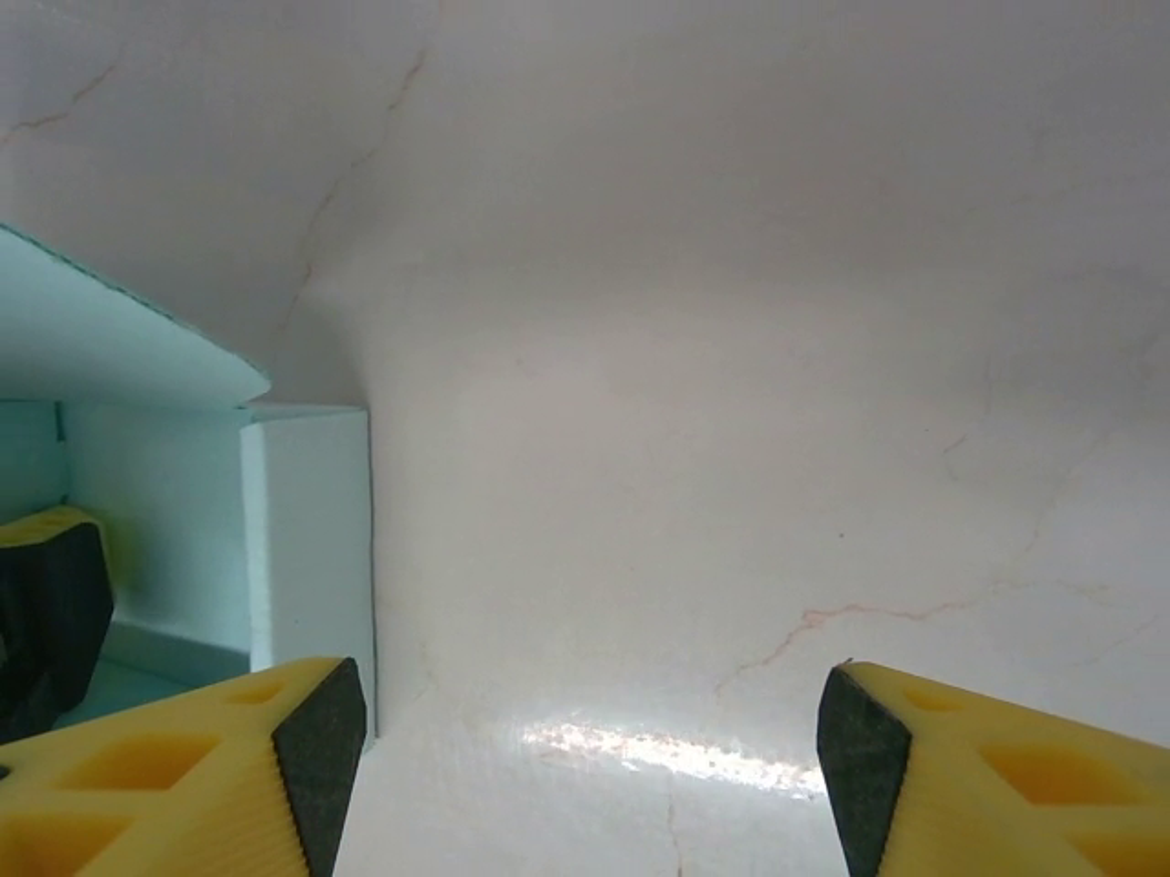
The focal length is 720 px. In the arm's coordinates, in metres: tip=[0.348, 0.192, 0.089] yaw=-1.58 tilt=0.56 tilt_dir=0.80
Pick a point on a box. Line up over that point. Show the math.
Box: pixel (229, 534)
Where the gripper would land: (729, 561)
Offset right in the picture: about -0.166 m
Offset up in the picture: about -0.012 m (as if seen from straight overhead; perspective puts the point's pixel above the landing spot)
Picture right, in the arm's axes = (cos(yaw), sin(yaw)) = (cos(-1.58), sin(-1.58)) = (-0.009, -1.000)
Picture up, in the arm's axes = (-sin(yaw), cos(yaw)) = (1.000, -0.009)
Move = offset right * picture right + offset up * picture up = -0.166 * (-0.009, -1.000) + (-0.012) * (1.000, -0.009) = (-0.011, 0.166) m
Target = tip + move = (0.348, 0.192) + (-0.011, 0.166) = (0.337, 0.358) m
Length of the move = sqrt((-0.011)^2 + 0.166^2) = 0.166 m
Lined up already (within 0.02 m)? 0.166 >= 0.02, so no
